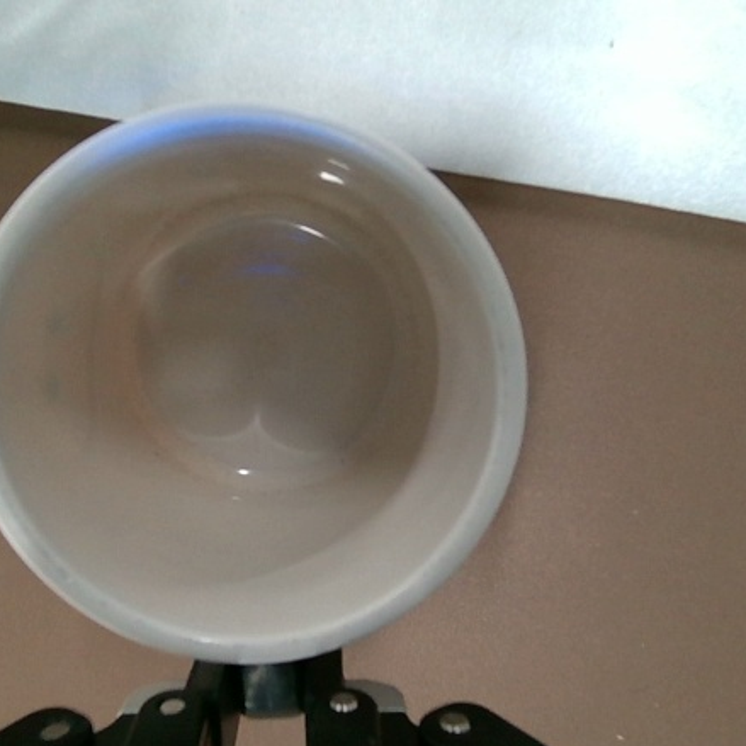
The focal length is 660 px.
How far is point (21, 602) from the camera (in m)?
0.217
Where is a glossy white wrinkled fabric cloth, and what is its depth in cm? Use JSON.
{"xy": [712, 109], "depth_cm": 17.7}
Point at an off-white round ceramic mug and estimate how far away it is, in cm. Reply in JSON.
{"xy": [240, 357], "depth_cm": 18.3}
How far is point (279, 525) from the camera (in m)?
0.160
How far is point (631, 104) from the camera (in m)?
0.179
